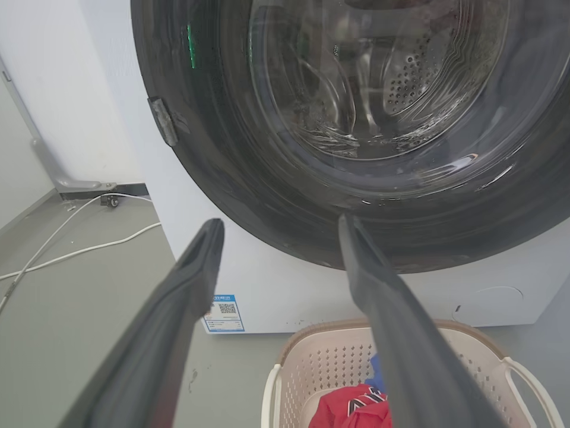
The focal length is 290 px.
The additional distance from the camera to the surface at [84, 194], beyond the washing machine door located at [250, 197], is 74.7 cm.
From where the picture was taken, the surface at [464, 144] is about 34.4 cm away.
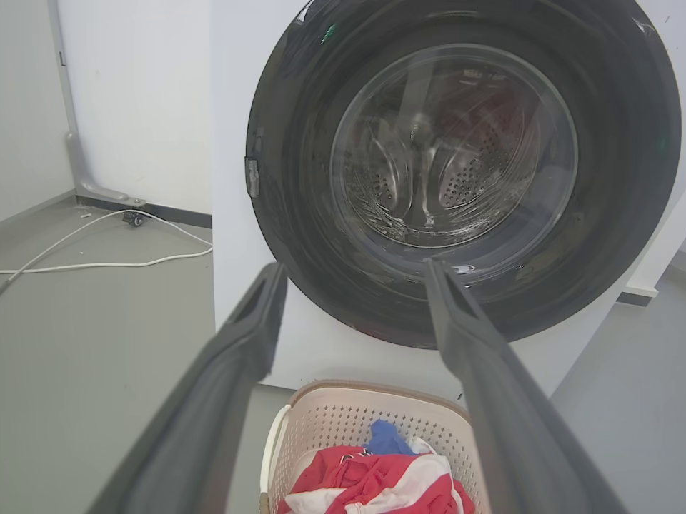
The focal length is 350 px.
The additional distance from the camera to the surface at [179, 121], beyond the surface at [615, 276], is 63.4 cm.
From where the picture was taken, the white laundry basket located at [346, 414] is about 58.1 cm away.
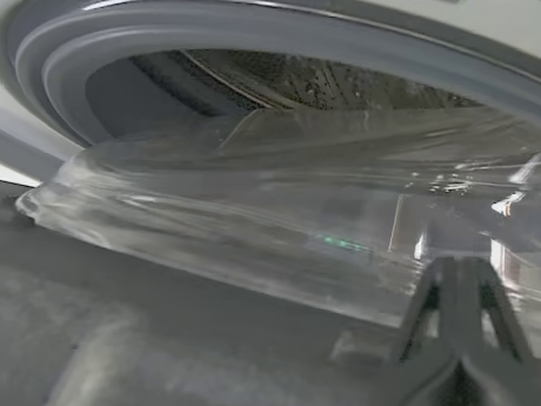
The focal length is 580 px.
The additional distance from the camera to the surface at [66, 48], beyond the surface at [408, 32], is 7.7 cm.
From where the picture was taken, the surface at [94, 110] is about 31.0 cm away.
